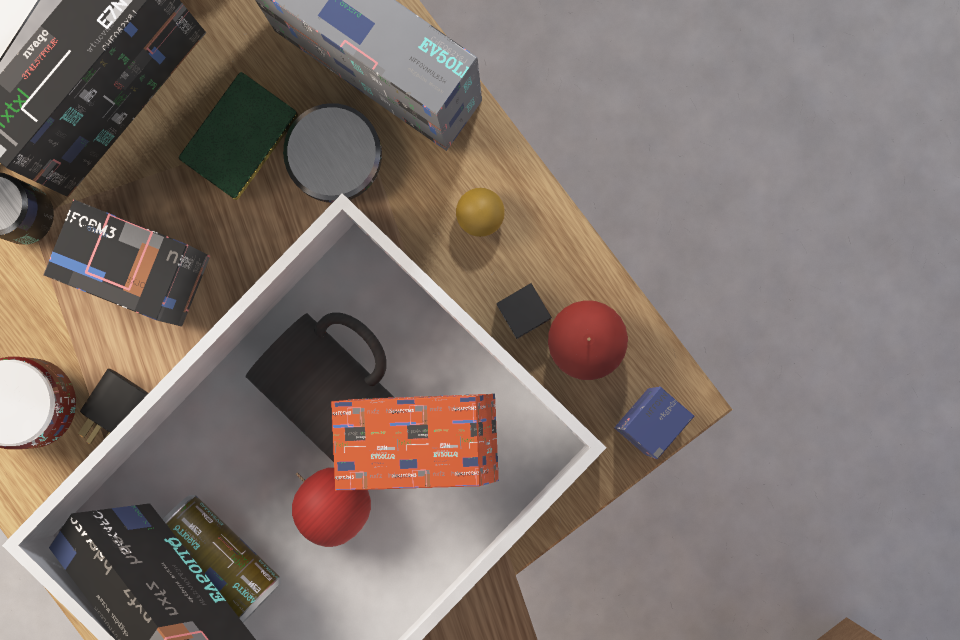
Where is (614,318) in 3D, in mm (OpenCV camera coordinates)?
(116, -1, 2298)

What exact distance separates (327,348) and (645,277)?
943 millimetres

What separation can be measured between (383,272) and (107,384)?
260 millimetres

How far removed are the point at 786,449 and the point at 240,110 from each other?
1.059 m

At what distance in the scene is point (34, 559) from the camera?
2186 mm

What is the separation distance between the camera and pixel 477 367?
92.36 inches

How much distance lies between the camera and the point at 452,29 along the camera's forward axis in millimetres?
3179

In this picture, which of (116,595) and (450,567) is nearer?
(116,595)

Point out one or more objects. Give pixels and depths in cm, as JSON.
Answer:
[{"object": "sponge", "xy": [238, 136], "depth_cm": 233.2}]

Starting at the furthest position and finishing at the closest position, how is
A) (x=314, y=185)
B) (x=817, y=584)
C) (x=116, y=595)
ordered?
(x=817, y=584), (x=314, y=185), (x=116, y=595)

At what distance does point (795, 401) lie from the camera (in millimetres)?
3159

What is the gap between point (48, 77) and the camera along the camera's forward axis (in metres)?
2.075

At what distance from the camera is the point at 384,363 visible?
2.276m

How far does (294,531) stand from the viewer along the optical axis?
2.343m

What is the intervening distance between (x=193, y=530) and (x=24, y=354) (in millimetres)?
231

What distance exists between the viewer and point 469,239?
2.353m

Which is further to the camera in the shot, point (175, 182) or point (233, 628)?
point (175, 182)

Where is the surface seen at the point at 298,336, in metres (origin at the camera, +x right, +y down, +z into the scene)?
(-0.155, 0.014, 2.277)
